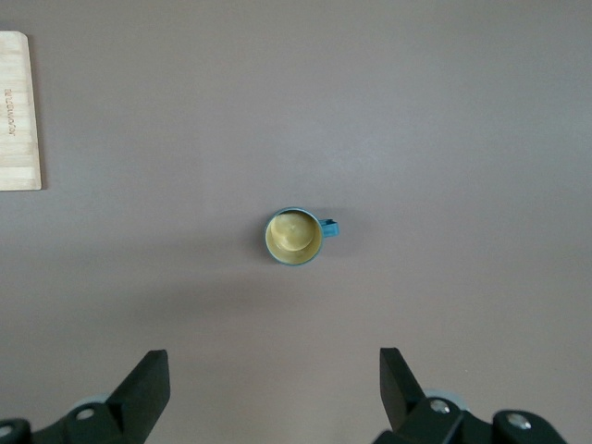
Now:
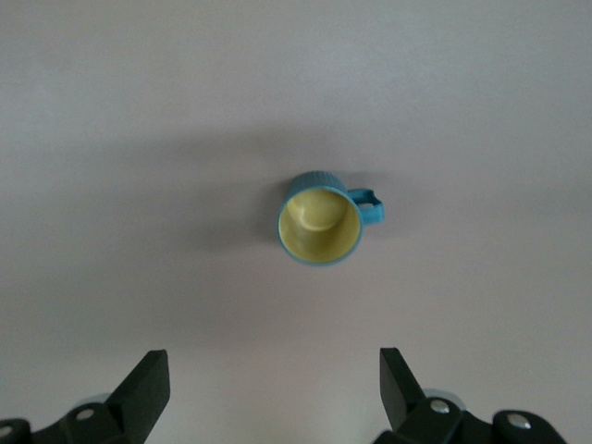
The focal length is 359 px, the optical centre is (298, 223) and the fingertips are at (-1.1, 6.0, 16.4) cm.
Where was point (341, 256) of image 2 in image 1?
[309, 259]
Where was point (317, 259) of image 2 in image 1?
[292, 260]
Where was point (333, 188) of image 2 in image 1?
[303, 209]
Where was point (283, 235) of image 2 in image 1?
[268, 242]
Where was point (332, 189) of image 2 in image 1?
[302, 210]
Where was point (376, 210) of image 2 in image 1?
[333, 226]
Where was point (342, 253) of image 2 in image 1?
[310, 257]
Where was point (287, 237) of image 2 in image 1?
[270, 246]
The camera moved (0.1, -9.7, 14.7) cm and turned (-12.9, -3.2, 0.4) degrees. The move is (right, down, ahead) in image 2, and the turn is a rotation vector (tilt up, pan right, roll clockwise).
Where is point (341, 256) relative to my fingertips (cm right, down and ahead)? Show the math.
Same point in image 1: (309, 259)
Lens distortion: small
Corrected for the turn = (309, 259) rotated by (12.9, 3.2, -0.4) degrees = (329, 178)
Shift in y = 178 - 256 = -78 px
Pixels from centre = 178 - 223 = -45 px
Depth = (focal length × move down - pixels from centre × move ahead) / shift = (359 × (-9.7) - (-45) × 14.7) / (-78) = (-3482.3 - (-661.5)) / (-78) = -2820.8 / (-78) = 36.2 cm
Right of the camera = (x - centre x) × depth / focal length = (341 - 298) × 36.2 / 359 = 4.3 cm
Down from the camera = (y - centre y) × depth / focal length = (256 - 223) × 36.2 / 359 = 3.3 cm
Offset = (right, down, depth) - fingertips = (4.3, 3.3, 36.2) - (-1.1, 6.0, 16.4) = (5.4, -2.7, 19.8) cm
Between the fingers? no
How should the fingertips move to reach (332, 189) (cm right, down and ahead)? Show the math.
Same point in image 1: (302, 210)
Lens distortion: small
Corrected for the turn = (302, 210) rotated by (12.9, 3.2, -0.4) degrees = (322, 127)
Shift in y = 127 - 189 = -62 px
Pixels from centre = 127 - 223 = -96 px
Depth = (focal length × move down - pixels from centre × move ahead) / shift = (359 × (-9.7) - (-96) × 14.7) / (-62) = (-3482.3 - (-1411.2)) / (-62) = -2071.1 / (-62) = 33.4 cm
Right of the camera = (x - centre x) × depth / focal length = (332 - 298) × 33.4 / 359 = 3.2 cm
Down from the camera = (y - centre y) × depth / focal length = (189 - 223) × 33.4 / 359 = -3.2 cm
Offset = (right, down, depth) - fingertips = (3.2, -3.2, 33.4) - (-1.1, 6.0, 16.4) = (4.3, -9.2, 17.0) cm
Between the fingers? no
